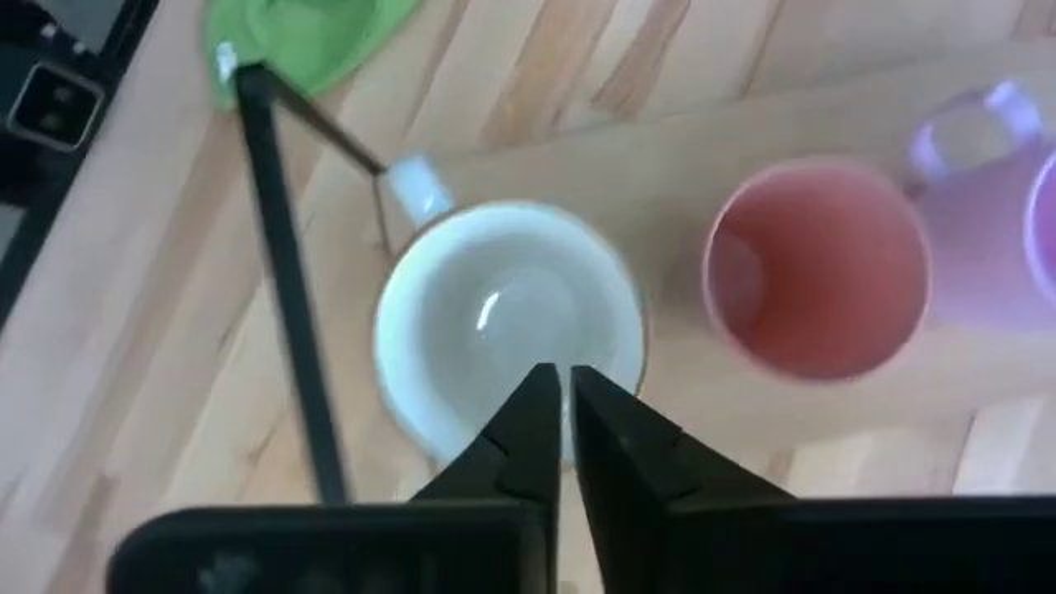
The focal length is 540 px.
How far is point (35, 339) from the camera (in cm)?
34.6
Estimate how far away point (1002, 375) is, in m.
0.298
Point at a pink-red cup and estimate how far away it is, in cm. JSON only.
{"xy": [815, 279], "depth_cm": 25.2}
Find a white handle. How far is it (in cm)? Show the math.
Position in the image: (413, 179)
Opposite edges: (400, 200), (437, 176)
Size in the image = √((437 - 400)² + (200 - 176)²) = 44 px
True size ≈ 1.7 cm
Distance from the camera = focal length · true size / size in the image = 540 · 1.7 / 44 = 20.9 cm
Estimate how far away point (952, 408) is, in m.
0.298
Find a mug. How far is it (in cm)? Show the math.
Position in the image: (987, 203)
Opposite edges: (972, 91), (1009, 328)
Size in the image = √((1009 - 972)² + (328 - 91)²) = 240 px
True size ≈ 10.6 cm
Distance from the camera = focal length · true size / size in the image = 540 · 10.6 / 240 = 23.9 cm
